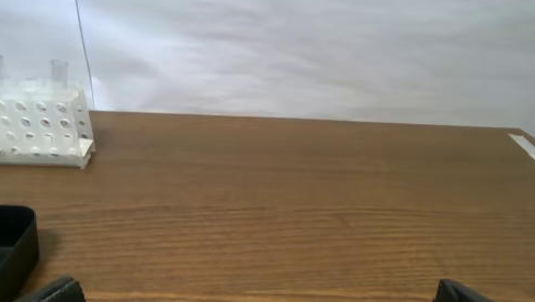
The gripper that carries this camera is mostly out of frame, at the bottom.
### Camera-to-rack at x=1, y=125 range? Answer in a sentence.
From where the picture was taken, the rack at x=1, y=125 is about 409 mm away.

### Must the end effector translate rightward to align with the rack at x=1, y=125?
No.

